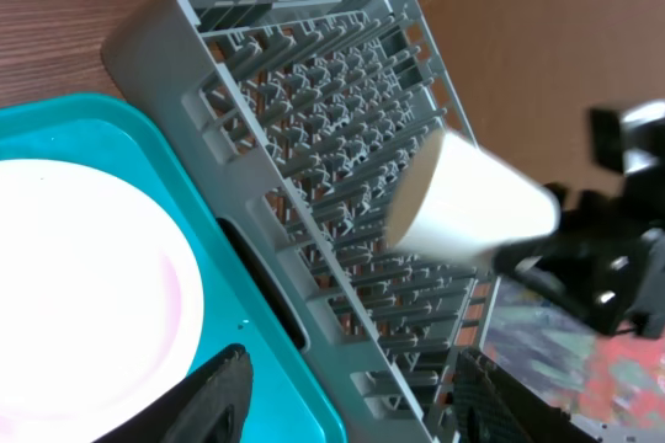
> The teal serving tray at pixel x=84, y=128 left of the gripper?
Yes.
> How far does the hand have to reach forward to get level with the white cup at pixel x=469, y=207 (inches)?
5.1
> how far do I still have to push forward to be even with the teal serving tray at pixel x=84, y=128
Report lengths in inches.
8.8
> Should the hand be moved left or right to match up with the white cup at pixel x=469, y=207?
right
